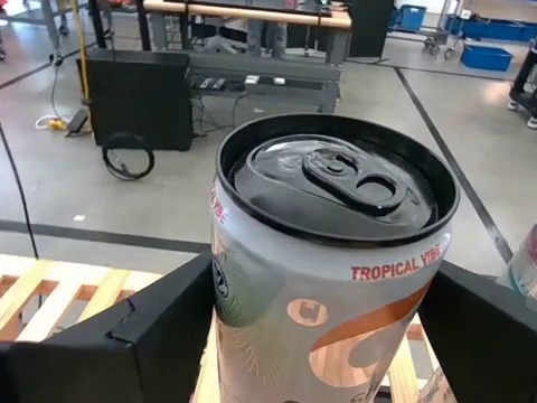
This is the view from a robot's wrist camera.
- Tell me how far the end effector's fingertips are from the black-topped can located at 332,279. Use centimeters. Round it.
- roughly 4 cm
